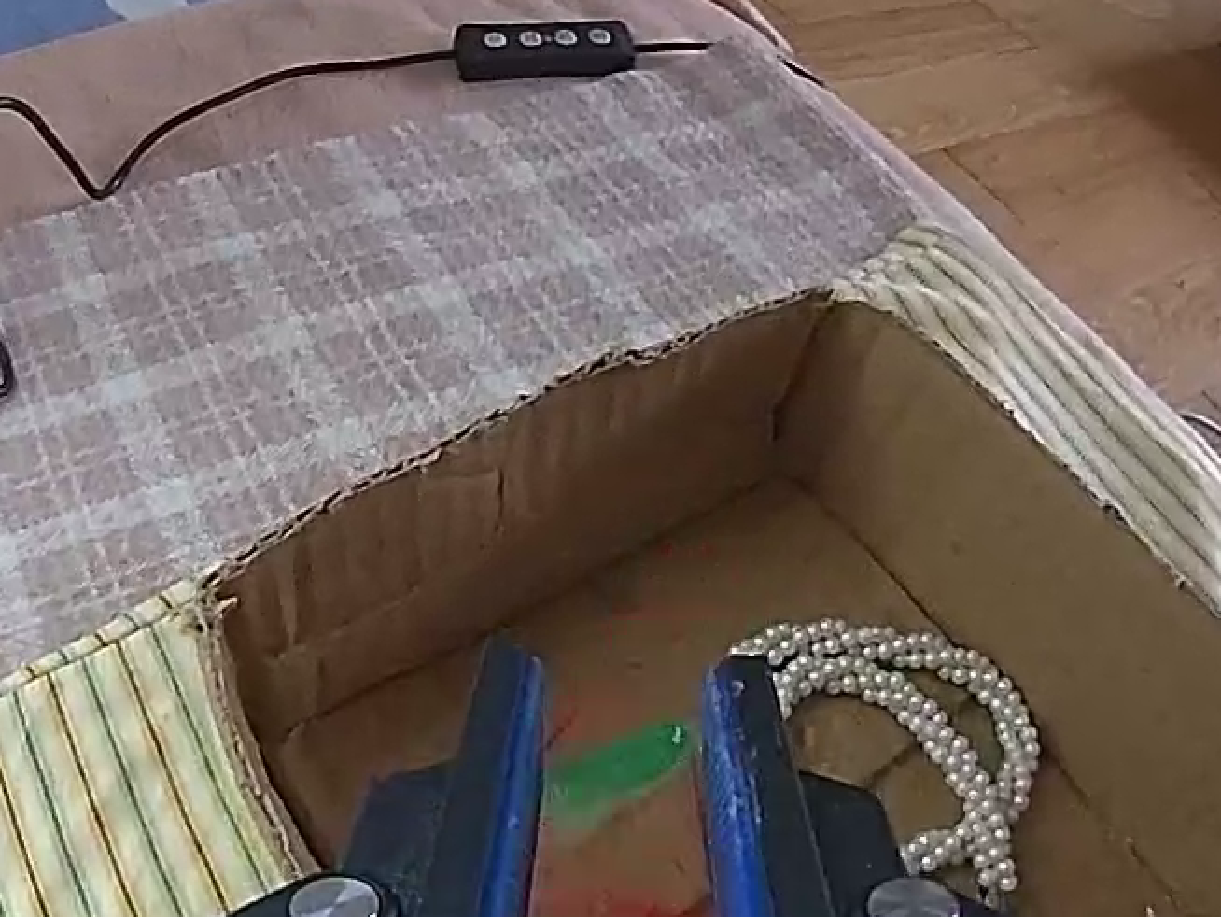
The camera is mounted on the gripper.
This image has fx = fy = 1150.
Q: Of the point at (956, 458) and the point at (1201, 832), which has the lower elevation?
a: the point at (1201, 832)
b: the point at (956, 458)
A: a
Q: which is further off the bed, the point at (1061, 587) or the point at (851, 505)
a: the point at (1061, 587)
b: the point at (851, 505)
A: a
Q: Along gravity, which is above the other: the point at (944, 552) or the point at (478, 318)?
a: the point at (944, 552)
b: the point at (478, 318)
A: a
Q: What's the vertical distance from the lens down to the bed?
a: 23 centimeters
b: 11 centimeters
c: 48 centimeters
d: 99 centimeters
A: a
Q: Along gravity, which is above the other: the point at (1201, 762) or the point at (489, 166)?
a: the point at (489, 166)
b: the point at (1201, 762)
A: b
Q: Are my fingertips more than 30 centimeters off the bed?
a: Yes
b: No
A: b
